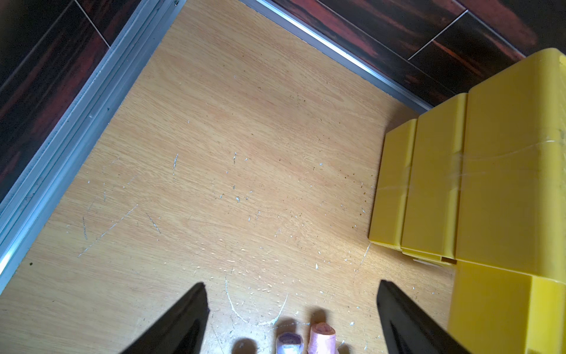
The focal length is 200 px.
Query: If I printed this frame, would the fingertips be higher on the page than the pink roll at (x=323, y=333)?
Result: Yes.
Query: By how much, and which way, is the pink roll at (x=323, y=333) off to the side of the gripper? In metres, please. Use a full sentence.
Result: For the fingers to line up with the pink roll at (x=323, y=333), the hand should shift 0.05 metres to the right.
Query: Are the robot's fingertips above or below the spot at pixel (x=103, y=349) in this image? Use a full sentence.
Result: The robot's fingertips appear above the spot at pixel (x=103, y=349) in the image.
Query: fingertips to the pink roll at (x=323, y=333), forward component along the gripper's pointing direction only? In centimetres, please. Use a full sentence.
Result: The along-axis distance from the fingertips to the pink roll at (x=323, y=333) works out to 10 centimetres.
